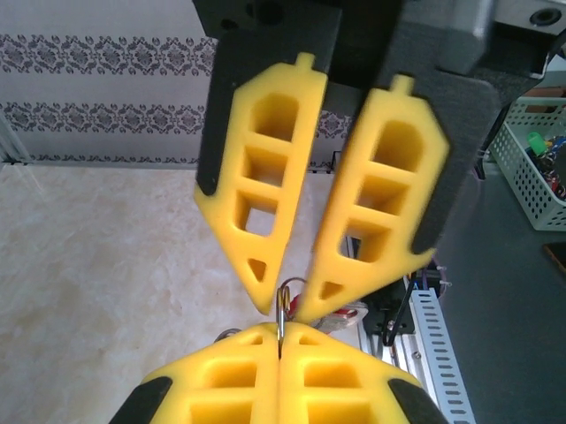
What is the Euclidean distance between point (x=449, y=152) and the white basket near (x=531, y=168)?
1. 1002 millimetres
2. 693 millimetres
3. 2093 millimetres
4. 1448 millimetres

2

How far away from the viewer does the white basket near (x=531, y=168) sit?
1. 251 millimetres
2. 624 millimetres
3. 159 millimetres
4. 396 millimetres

2

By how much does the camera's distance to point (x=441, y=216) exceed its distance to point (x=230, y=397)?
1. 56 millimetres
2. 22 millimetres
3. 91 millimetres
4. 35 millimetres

2

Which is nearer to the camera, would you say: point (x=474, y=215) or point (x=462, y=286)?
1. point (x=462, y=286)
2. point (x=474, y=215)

1

